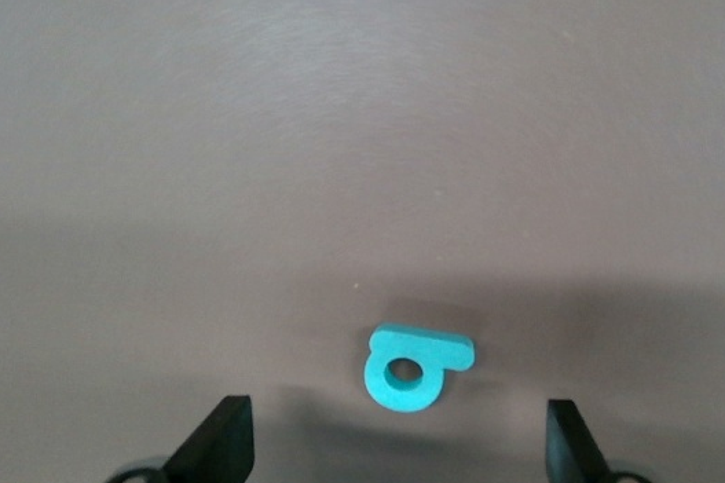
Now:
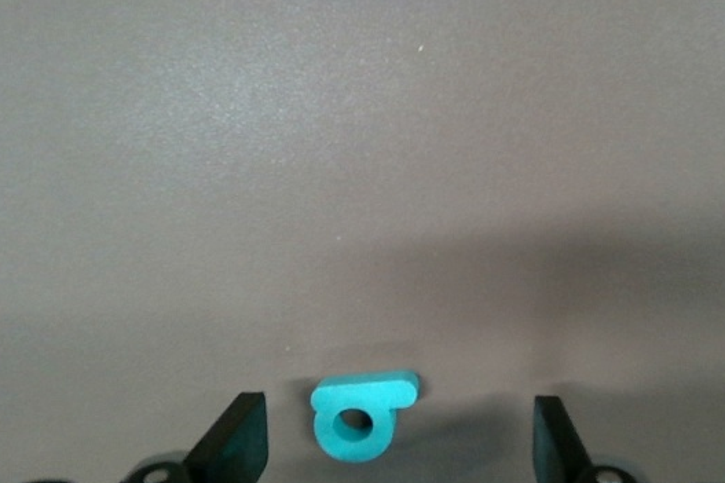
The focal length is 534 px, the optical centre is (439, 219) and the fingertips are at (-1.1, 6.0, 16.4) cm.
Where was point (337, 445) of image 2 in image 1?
[383, 389]
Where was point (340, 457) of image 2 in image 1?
[383, 402]
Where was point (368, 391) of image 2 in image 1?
[427, 346]
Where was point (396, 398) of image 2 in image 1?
[453, 359]
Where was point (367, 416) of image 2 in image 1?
[420, 369]
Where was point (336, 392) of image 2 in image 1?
[396, 339]
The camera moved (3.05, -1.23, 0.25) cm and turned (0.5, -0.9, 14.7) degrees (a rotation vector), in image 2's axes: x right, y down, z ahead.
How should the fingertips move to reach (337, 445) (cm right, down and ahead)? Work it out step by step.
Same point in image 1: (383, 389)
Lens distortion: small
With the camera's turn undone = (383, 389) rotated by (-0.5, 0.9, -14.7) degrees = (437, 402)
Shift in x = 437 - 337 = 100 px
Pixels from centre = 437 - 439 = -2 px
Depth = (focal length × move right - pixels from centre × move ahead) / shift = (534 × 3.05 - (-2) × 0.25) / 100 = (1628.7 - (-0.5)) / 100 = 1629.2 / 100 = 16.3 cm
Right of the camera = (x - centre x) × depth / focal length = (337 - 439) × 16.3 / 534 = -3.1 cm
Down from the camera = (y - centre y) × depth / focal length = (445 - 219) × 16.3 / 534 = 6.9 cm
From the fingertips = (right, down, depth) - fingertips = (-3.1, 6.9, 16.3) - (-1.1, 6.0, 16.4) = (-2.0, 0.9, -0.1) cm
Between the fingers? maybe
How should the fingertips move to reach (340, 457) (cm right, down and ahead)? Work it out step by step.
Same point in image 1: (383, 402)
Lens distortion: small
With the camera's turn undone = (383, 402) rotated by (-0.5, 0.9, -14.7) degrees = (440, 414)
Shift in x = 440 - 340 = 100 px
Pixels from centre = 440 - 439 = 1 px
Depth = (focal length × move right - pixels from centre × move ahead) / shift = (534 × 3.05 - 1 × 0.25) / 100 = (1628.7 - 0.25) / 100 = 1628.45 / 100 = 16.3 cm
Right of the camera = (x - centre x) × depth / focal length = (340 - 439) × 16.3 / 534 = -3.0 cm
Down from the camera = (y - centre y) × depth / focal length = (457 - 219) × 16.3 / 534 = 7.3 cm
From the fingertips = (right, down, depth) - fingertips = (-3.0, 7.3, 16.3) - (-1.1, 6.0, 16.4) = (-1.9, 1.3, -0.1) cm
Between the fingers? maybe
